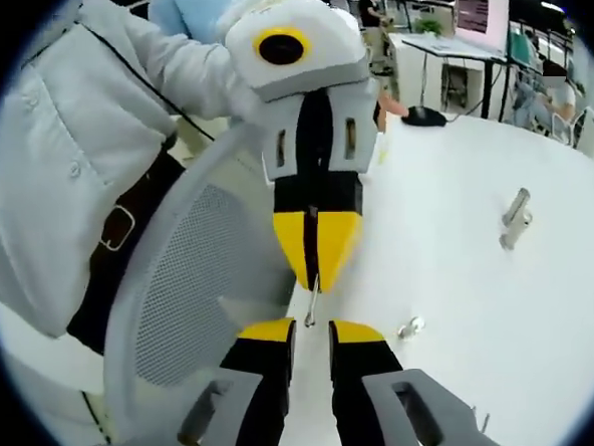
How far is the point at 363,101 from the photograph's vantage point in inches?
4.14

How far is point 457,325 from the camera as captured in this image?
0.531ft

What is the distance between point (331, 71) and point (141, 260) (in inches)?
9.17

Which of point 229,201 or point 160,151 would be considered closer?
point 160,151

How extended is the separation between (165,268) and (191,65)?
9.91 inches

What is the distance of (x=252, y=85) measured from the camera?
0.11 meters

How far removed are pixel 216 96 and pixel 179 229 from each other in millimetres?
175

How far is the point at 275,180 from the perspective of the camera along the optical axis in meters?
0.13

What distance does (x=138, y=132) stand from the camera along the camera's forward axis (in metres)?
0.16

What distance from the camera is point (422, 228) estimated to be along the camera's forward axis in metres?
0.25

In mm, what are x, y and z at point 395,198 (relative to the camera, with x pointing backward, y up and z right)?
(-289, 37, 146)

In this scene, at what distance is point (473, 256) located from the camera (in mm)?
198

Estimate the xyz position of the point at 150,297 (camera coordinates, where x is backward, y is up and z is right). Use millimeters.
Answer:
(-175, -78, -157)

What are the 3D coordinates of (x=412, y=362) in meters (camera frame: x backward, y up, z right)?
(-0.160, -0.143, 0.118)

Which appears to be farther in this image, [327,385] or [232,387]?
[327,385]

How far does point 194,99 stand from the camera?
0.23 meters

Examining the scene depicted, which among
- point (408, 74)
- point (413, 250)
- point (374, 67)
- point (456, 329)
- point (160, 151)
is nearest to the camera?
point (456, 329)

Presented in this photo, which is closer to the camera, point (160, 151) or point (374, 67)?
point (160, 151)

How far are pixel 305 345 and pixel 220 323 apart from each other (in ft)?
0.35

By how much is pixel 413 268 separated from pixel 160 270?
28.9cm

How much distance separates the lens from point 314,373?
0.613 feet

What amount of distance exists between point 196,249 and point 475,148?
0.51 metres

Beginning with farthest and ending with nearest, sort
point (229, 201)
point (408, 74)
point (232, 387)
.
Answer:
point (408, 74) > point (229, 201) > point (232, 387)
